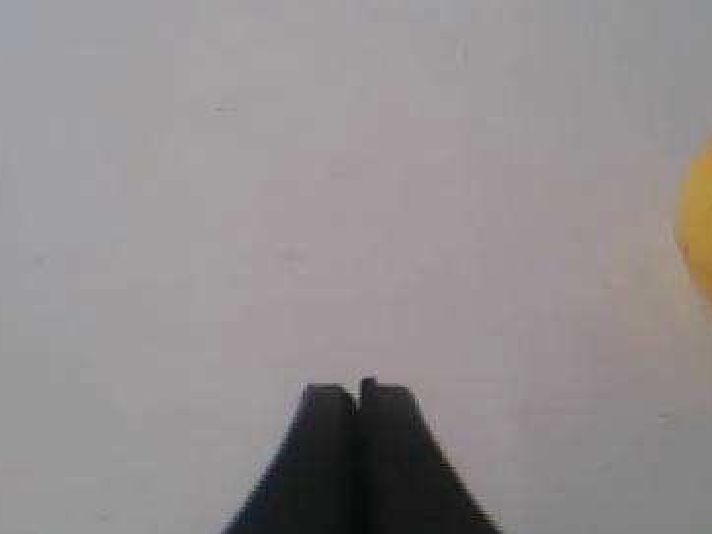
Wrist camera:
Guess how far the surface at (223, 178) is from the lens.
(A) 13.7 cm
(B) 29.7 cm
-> B
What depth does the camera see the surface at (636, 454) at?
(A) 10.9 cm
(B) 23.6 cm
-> B
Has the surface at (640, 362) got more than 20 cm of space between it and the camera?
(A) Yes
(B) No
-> A
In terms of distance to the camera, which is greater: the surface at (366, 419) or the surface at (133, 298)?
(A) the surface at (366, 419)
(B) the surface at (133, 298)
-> B
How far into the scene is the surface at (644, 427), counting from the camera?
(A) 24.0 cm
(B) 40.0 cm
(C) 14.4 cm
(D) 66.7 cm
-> A
